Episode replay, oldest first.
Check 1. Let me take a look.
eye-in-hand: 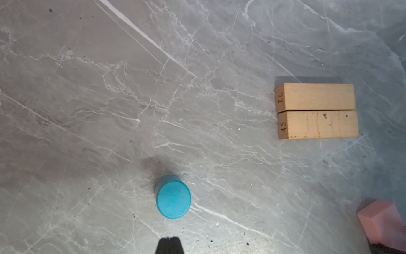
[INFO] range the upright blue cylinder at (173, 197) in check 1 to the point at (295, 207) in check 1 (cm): 13
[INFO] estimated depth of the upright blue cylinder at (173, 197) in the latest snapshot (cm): 15
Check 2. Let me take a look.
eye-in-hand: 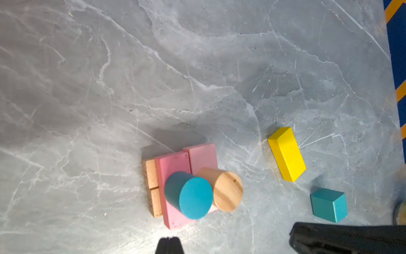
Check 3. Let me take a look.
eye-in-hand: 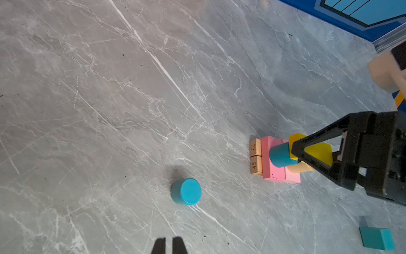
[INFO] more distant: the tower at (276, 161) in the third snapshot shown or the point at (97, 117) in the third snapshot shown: tower at (276, 161) in the third snapshot shown
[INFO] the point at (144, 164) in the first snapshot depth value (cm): 18
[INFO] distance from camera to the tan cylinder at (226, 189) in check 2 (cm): 16
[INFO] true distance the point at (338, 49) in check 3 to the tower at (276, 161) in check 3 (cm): 45
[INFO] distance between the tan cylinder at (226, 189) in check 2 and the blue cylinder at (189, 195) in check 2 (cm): 3
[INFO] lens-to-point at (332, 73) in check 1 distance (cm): 24
